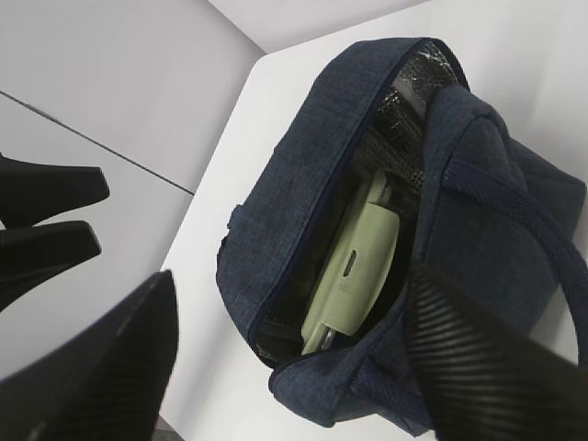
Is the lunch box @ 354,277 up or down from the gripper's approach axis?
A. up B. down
B.
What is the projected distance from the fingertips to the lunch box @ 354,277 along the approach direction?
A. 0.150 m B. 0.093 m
A.
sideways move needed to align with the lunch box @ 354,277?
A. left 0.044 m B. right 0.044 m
B.
